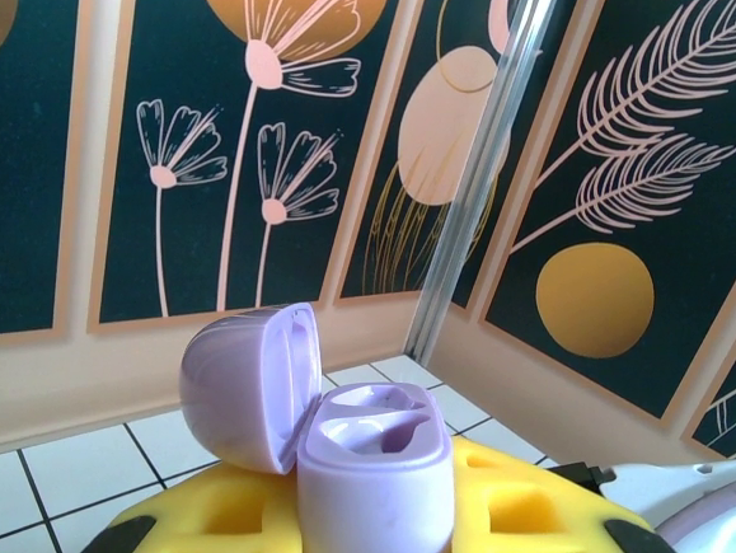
Determine whether the open lilac case at (375,460) is positioned at a distance of less than 5.1 in from the camera.
a: No
b: Yes
b
What's the camera depth reading for the surface at (169,262)?
a: 14.3 in
b: 22.1 in
b
Please tell me the depth of the surface at (192,27) as seen from the camera.
a: 88.8 in
b: 40.8 in
c: 18.7 in
d: 193.3 in
c
How far into the scene is the surface at (589,483), counting from the camera?
a: 16.2 in
b: 8.2 in
b
How far back from the lens is the surface at (371,116)?
a: 26.6 in
b: 17.0 in
a
Could you work out the distance between the open lilac case at (375,460) and the surface at (169,262)?
a: 11.2 in
b: 21.6 in
b
What's nearer the camera in this picture, the surface at (504,117) or the surface at (643,115)?
a: the surface at (504,117)
b: the surface at (643,115)
b
